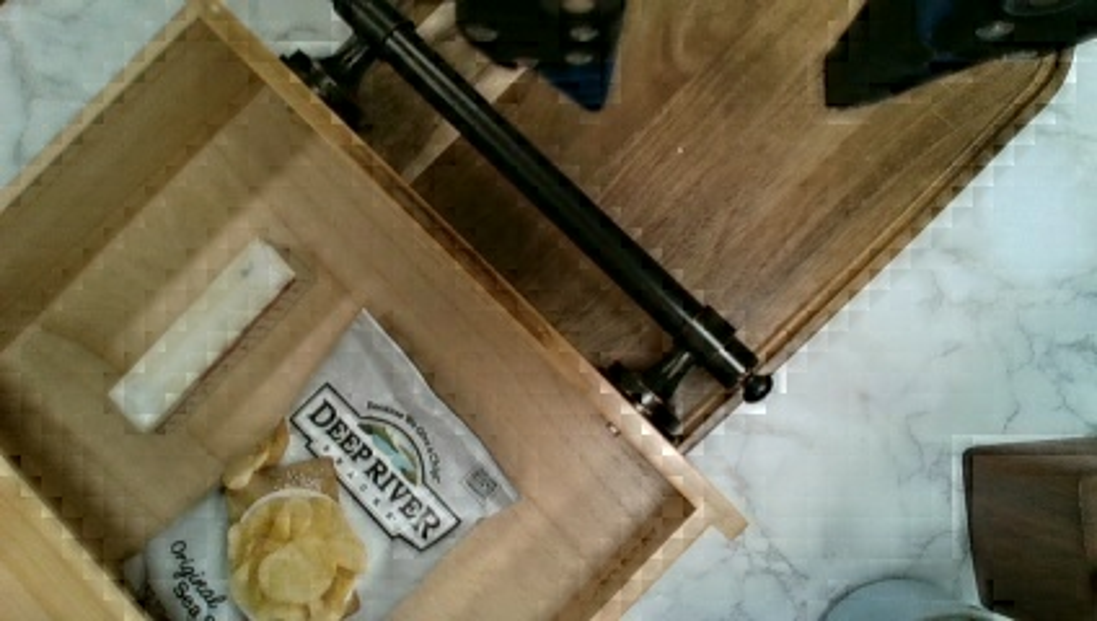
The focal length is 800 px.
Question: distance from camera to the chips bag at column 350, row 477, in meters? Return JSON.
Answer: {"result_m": 0.411}

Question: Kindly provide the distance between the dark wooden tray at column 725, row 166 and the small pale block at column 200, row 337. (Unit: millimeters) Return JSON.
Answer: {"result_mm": 303}

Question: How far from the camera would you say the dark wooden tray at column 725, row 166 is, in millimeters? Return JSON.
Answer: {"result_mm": 458}

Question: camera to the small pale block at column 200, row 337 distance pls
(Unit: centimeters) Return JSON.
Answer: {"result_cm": 42.4}

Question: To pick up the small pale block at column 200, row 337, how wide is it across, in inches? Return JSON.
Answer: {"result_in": 1.1}

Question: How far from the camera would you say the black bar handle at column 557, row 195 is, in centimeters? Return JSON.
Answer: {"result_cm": 39.1}

